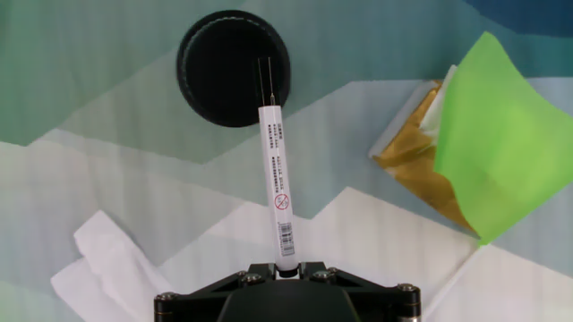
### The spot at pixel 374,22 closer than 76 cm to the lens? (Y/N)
Y

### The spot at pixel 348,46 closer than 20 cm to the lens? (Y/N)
N

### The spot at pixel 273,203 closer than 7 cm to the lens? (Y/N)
N

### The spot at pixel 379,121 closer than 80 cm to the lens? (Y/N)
Y

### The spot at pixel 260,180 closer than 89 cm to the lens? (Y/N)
Y

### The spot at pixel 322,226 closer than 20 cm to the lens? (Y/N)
N

